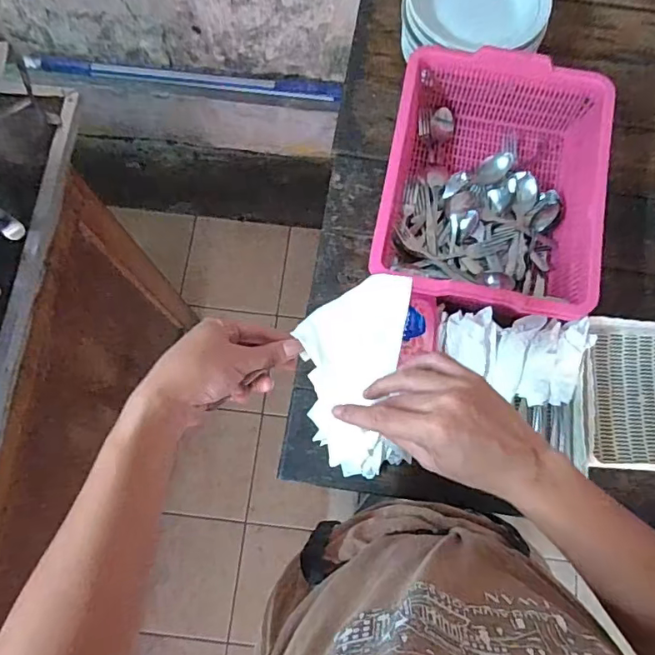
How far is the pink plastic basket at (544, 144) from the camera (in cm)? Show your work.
Opposite edges: (495, 49), (495, 310)
Actual span ≈ 39.3 cm
Span in pixels = 310 - 49 = 261 px
Focal length ≈ 510 px
Distance from the camera = focal length * actual span / span in pixels = 510 * 39.3 / 261 = 76.8 cm
